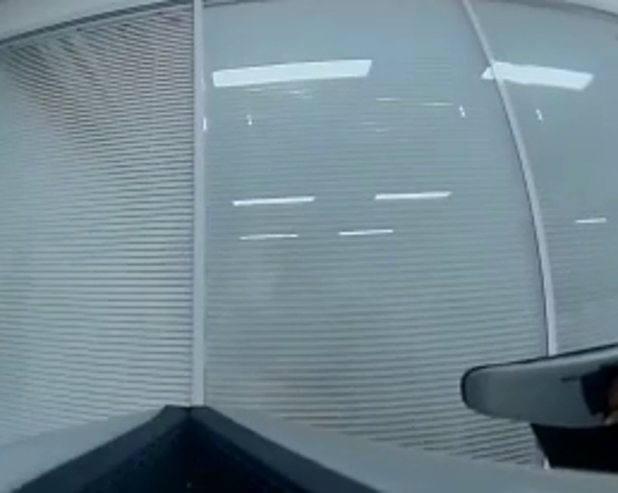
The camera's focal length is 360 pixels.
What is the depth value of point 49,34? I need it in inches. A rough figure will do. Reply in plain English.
Roughly 46 inches from the viewpoint.
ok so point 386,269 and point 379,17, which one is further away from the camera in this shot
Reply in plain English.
I think point 379,17.
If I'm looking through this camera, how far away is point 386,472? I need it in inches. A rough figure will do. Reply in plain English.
3 inches or so.
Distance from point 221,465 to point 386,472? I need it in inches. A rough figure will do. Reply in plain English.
About 2 inches.
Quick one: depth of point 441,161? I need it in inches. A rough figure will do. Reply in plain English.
That's 48 inches.
